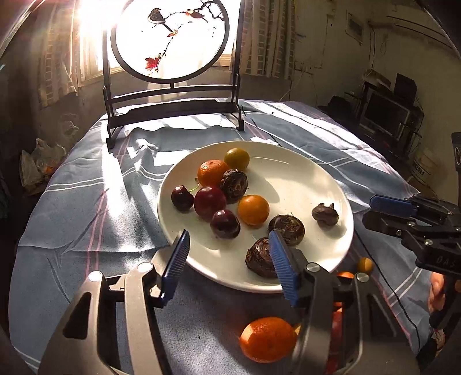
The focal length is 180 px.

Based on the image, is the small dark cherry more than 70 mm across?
No
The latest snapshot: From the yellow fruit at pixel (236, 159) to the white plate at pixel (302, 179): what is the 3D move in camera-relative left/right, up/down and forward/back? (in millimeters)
Right by 113 mm, down by 29 mm and forward by 11 mm
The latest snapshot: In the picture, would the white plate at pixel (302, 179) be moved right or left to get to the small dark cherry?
Left
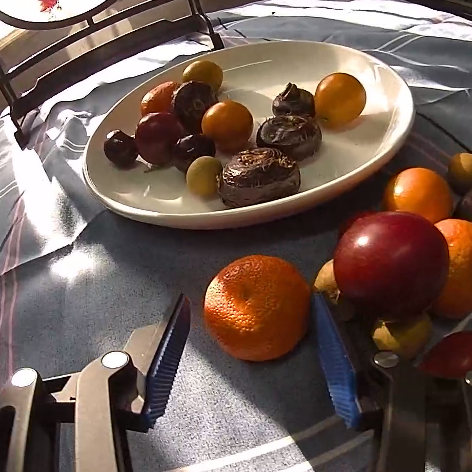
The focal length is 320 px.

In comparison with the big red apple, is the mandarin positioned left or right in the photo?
Left
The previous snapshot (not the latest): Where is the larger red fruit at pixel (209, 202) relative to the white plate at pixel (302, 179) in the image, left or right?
Left
